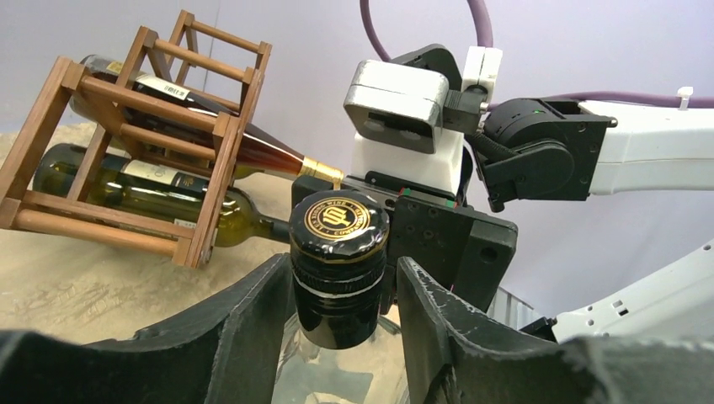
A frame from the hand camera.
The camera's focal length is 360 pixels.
To grasp the label at pixel x=338, y=216, the gripper must open about 0.7 in.
Measured from the camera, the wine bottle at pixel x=266, y=155 is 18.5 in away.
From the lens, the wine rack at pixel x=38, y=212 is about 9.5 in away.
